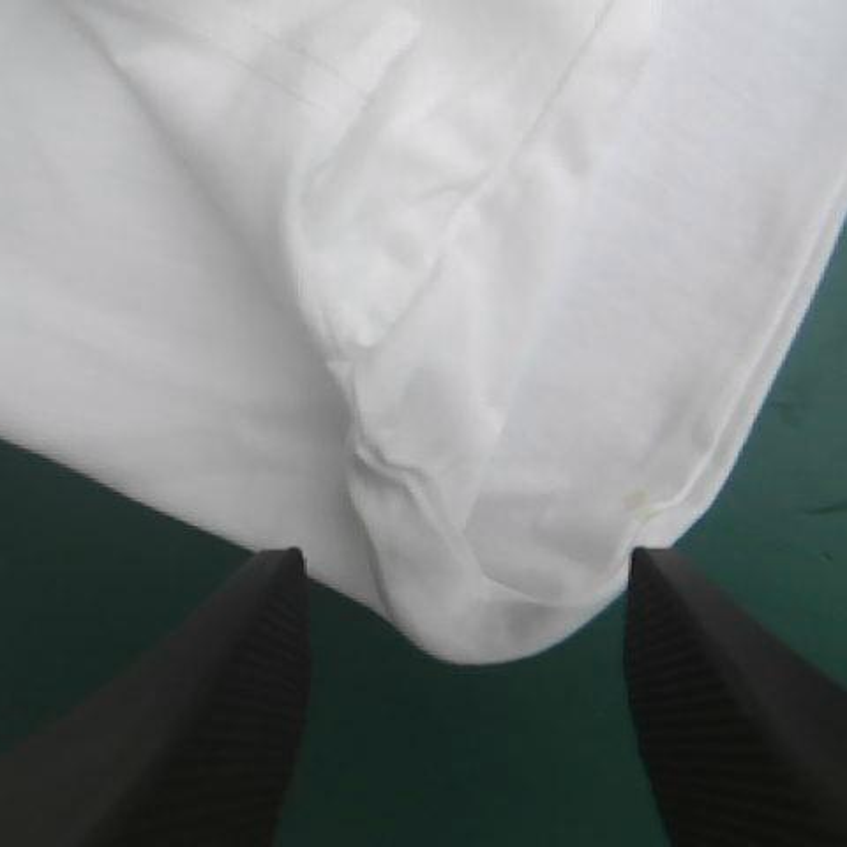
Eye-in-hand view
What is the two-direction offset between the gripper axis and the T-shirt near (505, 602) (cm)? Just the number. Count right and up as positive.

[0.9, -2.2]

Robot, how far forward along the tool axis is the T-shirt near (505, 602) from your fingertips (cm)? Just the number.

3.3

